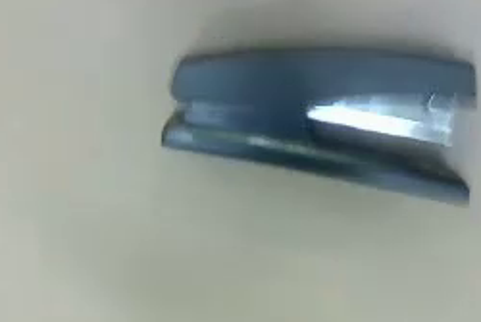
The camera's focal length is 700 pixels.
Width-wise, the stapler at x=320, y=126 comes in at 49 mm.
